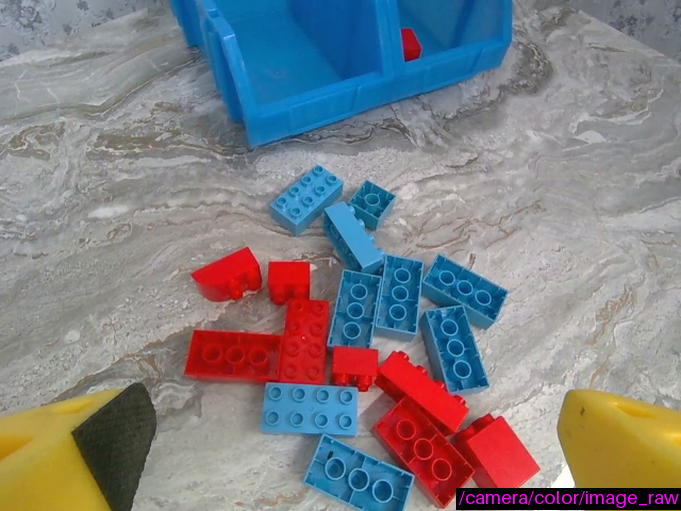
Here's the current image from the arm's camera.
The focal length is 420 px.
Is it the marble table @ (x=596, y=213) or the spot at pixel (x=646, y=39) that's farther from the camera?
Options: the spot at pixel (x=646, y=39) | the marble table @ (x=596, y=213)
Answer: the spot at pixel (x=646, y=39)
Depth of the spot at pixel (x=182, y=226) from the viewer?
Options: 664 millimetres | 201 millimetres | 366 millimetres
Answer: 366 millimetres
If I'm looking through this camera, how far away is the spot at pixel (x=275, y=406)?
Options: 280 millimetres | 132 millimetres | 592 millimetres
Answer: 280 millimetres
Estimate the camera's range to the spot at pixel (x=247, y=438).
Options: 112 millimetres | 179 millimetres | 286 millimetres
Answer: 286 millimetres
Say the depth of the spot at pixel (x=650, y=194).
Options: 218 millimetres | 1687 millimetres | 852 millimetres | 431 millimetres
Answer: 431 millimetres
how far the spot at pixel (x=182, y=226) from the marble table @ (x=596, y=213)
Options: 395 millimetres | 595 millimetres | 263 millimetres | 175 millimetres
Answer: 395 millimetres
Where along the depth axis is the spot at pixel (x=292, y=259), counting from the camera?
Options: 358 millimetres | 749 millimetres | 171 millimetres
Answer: 358 millimetres
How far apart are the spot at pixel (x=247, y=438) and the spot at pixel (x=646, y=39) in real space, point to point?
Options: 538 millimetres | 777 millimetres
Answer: 777 millimetres
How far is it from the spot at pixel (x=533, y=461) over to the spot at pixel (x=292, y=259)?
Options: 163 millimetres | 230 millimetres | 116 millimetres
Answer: 230 millimetres
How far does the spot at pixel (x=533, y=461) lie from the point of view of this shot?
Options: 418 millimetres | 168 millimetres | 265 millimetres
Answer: 265 millimetres
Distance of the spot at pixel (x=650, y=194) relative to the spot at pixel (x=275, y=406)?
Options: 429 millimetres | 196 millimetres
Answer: 429 millimetres
